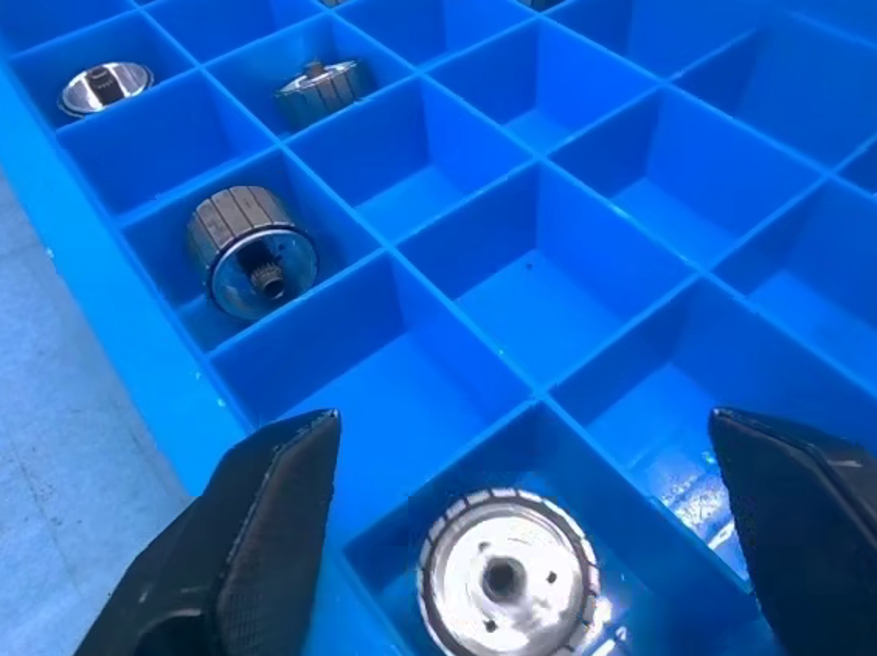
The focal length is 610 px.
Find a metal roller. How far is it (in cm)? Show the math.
Pixel: (508, 574)
Edge pixels: (418, 586), (598, 586)
Size in the image = 598 - 418 = 180 px
Physical size: about 3.4 cm
Depth = focal length * physical size / size in the image = 610 * 3.4 / 180 = 11.5 cm
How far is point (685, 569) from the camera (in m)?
0.114
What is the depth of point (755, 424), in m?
0.088
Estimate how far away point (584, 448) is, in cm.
12.1
